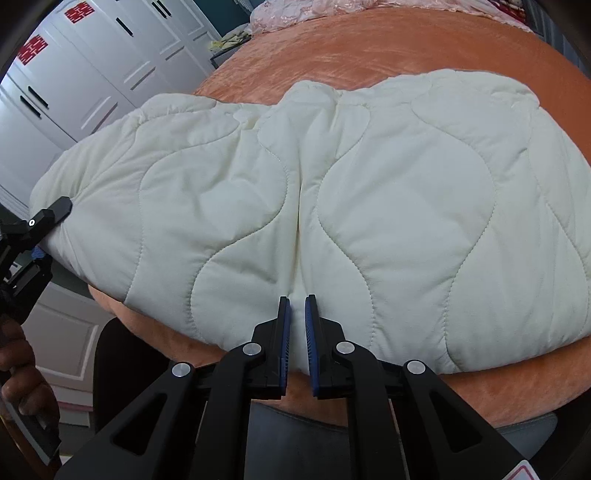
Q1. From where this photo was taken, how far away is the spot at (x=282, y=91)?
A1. Maybe 347mm.

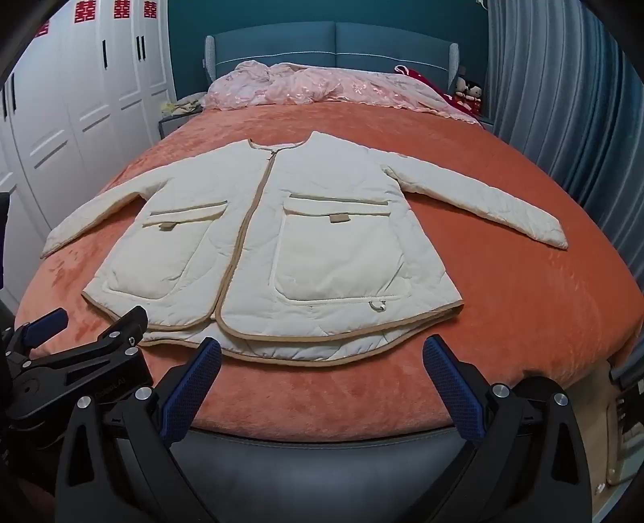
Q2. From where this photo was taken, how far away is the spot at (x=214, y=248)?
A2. Maybe 316mm.

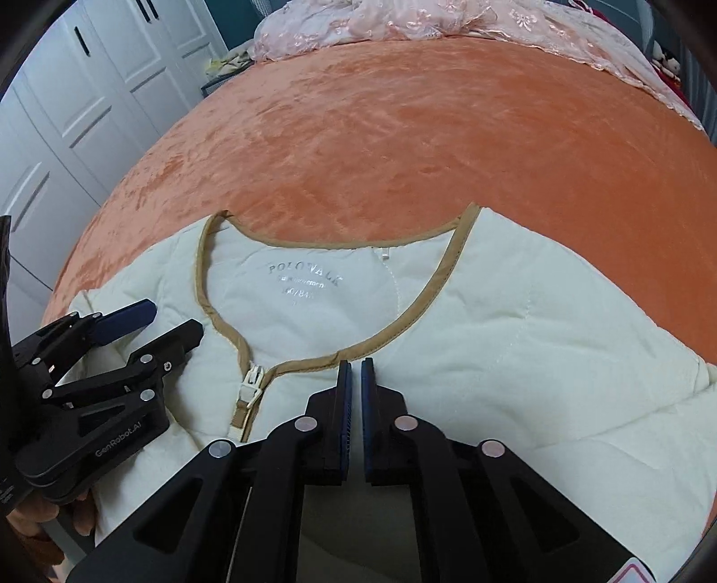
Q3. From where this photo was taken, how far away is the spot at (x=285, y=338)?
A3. Maybe 130mm.

